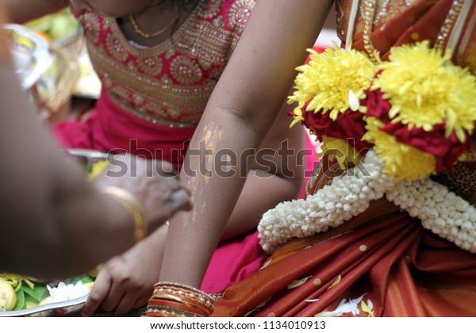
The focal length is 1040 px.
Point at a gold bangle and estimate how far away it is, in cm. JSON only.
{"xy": [130, 208], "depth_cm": 115.4}
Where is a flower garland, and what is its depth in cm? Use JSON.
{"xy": [324, 205], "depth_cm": 137.3}
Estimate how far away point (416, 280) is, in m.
1.366
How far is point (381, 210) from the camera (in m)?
1.373
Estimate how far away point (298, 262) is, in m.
1.391
